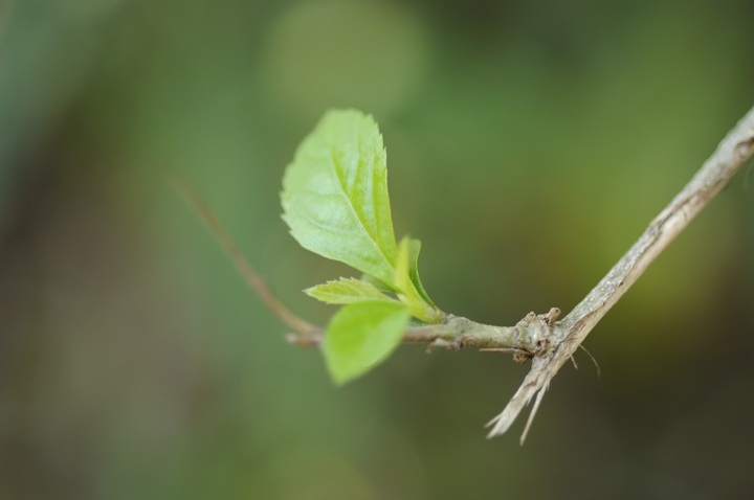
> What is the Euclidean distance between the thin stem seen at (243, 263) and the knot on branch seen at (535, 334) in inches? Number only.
1.7
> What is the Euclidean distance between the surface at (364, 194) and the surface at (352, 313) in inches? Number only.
1.2
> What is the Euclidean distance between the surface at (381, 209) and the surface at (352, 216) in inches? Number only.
0.2
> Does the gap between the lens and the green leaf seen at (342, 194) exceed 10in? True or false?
false
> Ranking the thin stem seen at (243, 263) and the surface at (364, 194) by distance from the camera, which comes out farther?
surface at (364, 194)
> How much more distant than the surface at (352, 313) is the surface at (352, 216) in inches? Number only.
1.1
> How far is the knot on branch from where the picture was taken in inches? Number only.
6.4
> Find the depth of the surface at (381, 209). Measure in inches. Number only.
6.9
